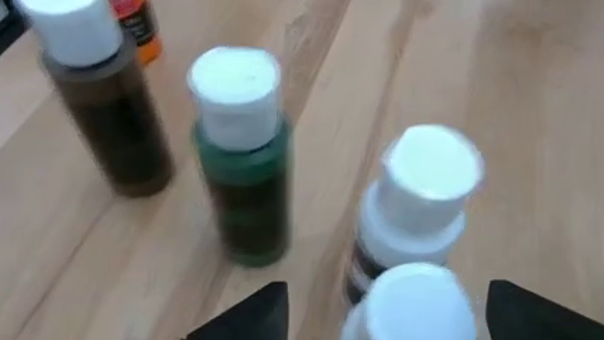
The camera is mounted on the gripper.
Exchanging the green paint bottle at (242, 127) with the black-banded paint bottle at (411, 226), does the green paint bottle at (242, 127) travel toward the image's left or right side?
Right.
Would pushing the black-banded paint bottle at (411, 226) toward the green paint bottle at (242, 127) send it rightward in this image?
No.
